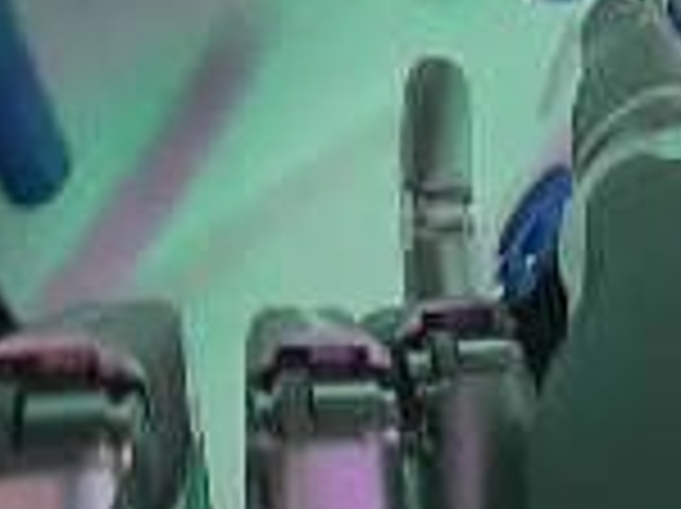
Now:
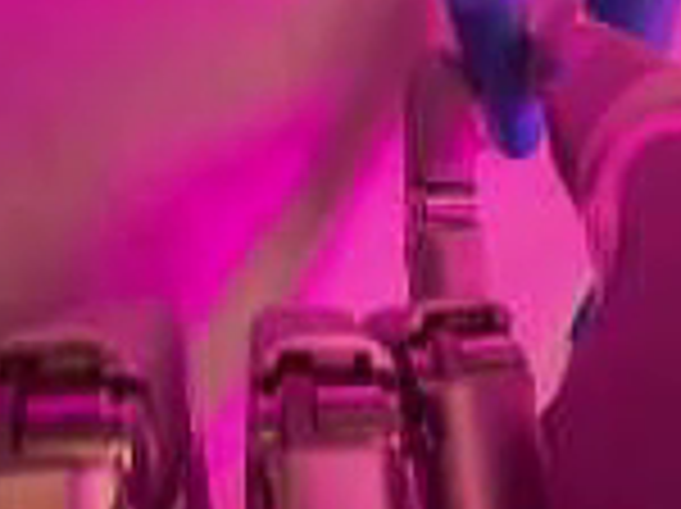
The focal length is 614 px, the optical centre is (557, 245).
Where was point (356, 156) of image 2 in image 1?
out of view
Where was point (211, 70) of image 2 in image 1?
out of view
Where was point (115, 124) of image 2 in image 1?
out of view
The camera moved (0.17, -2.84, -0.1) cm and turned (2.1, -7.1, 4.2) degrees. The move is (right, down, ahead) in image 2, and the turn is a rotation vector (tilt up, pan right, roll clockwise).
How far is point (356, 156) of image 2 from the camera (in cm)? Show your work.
Match in image 1: out of view, so can't triangulate
Depth by eye ≈ 13.6 cm
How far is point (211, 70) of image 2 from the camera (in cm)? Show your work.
Match in image 1: out of view, so can't triangulate
Depth by eye ≈ 9.4 cm
